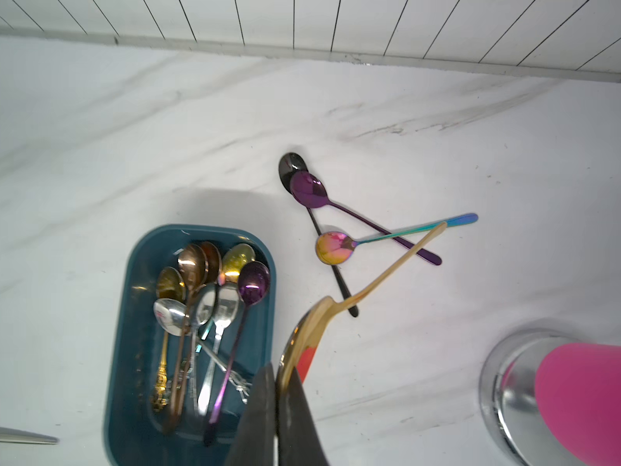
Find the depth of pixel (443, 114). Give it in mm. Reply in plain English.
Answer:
From the lens, pixel (443, 114) is about 380 millimeters away.
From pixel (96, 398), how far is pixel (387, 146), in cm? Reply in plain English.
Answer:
The 3D distance between pixel (96, 398) and pixel (387, 146) comes to 48.7 centimeters.
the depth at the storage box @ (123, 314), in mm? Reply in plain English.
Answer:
Looking through the camera, the storage box @ (123, 314) is about 249 millimeters away.
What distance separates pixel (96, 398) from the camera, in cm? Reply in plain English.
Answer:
Pixel (96, 398) is at a depth of 29.7 centimeters.
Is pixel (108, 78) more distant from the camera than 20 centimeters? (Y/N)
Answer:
Y
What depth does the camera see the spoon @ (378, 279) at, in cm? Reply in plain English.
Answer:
The estimated depth of the spoon @ (378, 279) from the camera is 34.2 centimeters.
